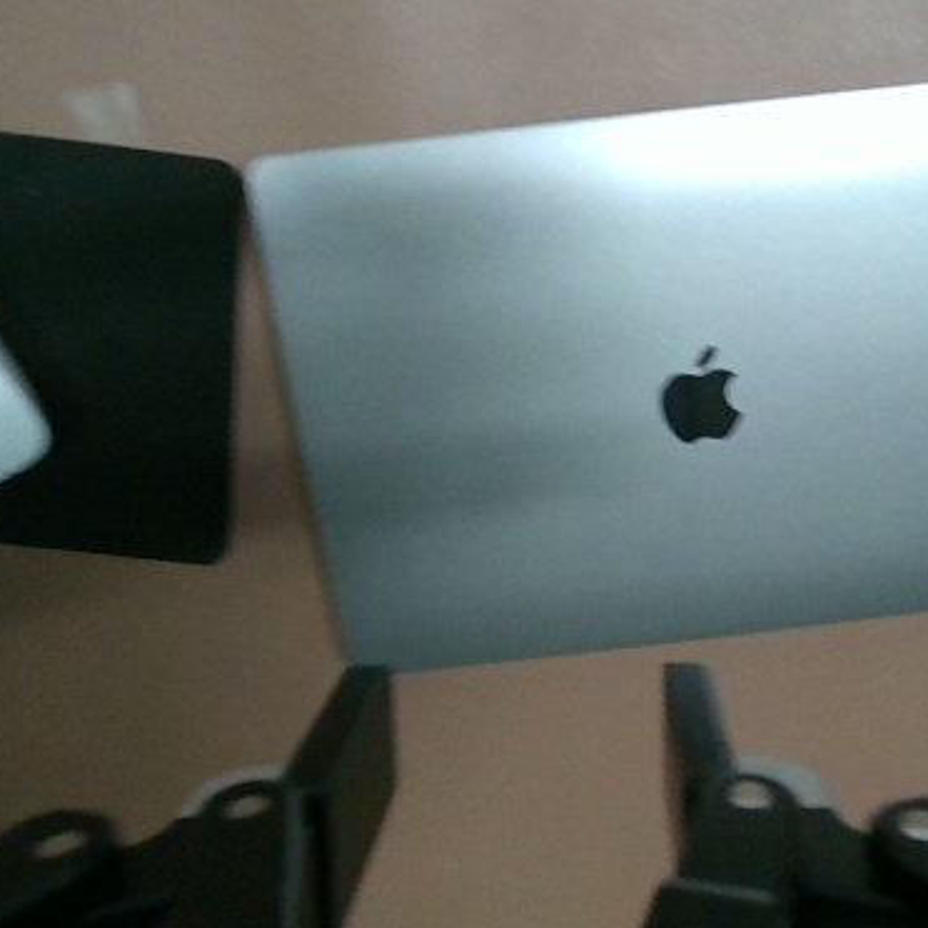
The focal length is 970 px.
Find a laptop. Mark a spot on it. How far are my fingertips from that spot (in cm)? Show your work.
Where the fingertips would meet: at (528, 715), depth ≈ 16.4 cm
Laptop: at (707, 370), depth ≈ 36.8 cm
Forward = object depth − fingertip depth = 36.8 − 16.4 = 20.4 cm
Right of the fingertips ≈ 5.5 cm
Down from the fingertips ≈ -5.5 cm
Straight-line distance = √(forward² + right² + down²) = √(20.4² + 5.5² + (-5.5)²) = 21.8 cm
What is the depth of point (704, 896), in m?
0.090
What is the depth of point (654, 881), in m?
0.436
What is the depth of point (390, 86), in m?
0.342
